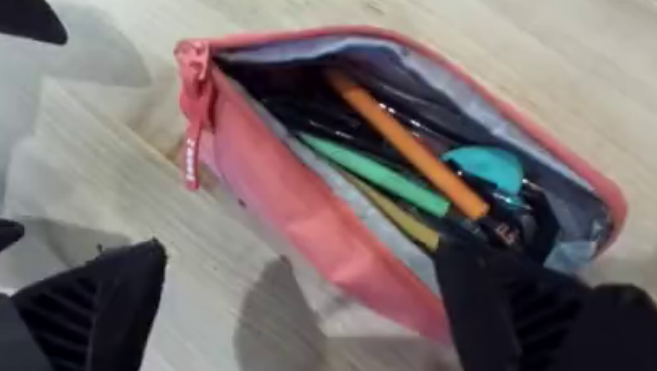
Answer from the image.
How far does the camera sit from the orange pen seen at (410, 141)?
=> That's 11.4 inches.
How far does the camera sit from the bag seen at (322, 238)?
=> That's 10.0 inches.
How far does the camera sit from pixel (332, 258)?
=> That's 10.1 inches.
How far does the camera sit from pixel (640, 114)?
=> That's 12.7 inches.
